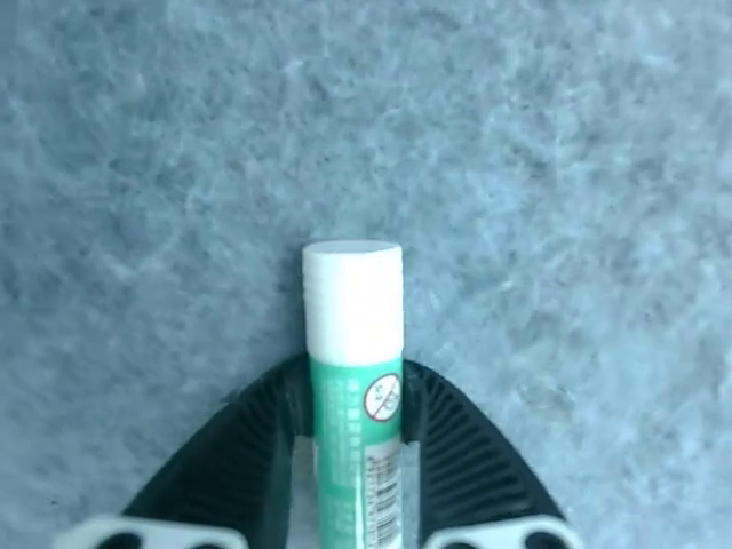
In camera coordinates, the glue stick @ (352, 292) has a depth of 98 mm.
The bench @ (572, 172) appears at a camera distance of 107 mm.
The 3D distance between the bench @ (572, 172) and the glue stick @ (352, 292) comes to 52 mm.
The camera sees the spot at pixel (713, 390) at a depth of 122 mm.
The spot at pixel (405, 85) is at a depth of 101 mm.
